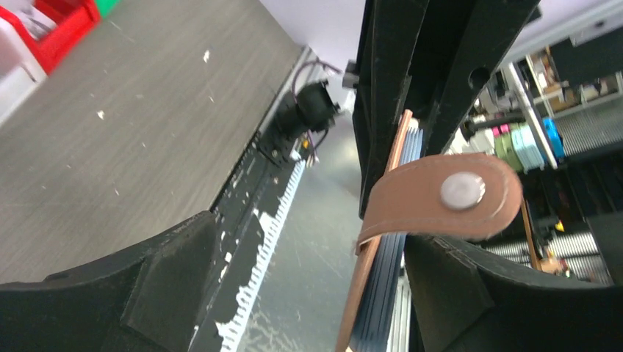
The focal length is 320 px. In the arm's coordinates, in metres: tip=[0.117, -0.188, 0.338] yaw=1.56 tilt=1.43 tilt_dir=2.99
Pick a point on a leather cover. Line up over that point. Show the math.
Leather cover: at (408, 209)
Where the gripper would land: (103, 291)
Error right in the picture ≈ -0.017 m, ignoring height (the point only appears right of the landing spot because of the viewpoint)
Error up in the picture ≈ -0.020 m, ignoring height (the point only appears above the landing spot because of the viewpoint)
Picture right, in the arm's axes = (cos(yaw), sin(yaw)) = (cos(1.56), sin(1.56)) = (0.011, 1.000)
Picture up, in the arm's axes = (-sin(yaw), cos(yaw)) = (-1.000, 0.011)
Move = error right × picture right + error up × picture up = -0.017 × (0.011, 1.000) + (-0.020) × (-1.000, 0.011) = (0.020, -0.017) m
Goal = tip + move = (0.117, -0.188) + (0.020, -0.017) = (0.137, -0.205) m
Length of the move = √(0.020² + (-0.017)²) = 0.026 m
Lined up before moving (within 0.02 m)? 0.026 ≥ 0.02, so no
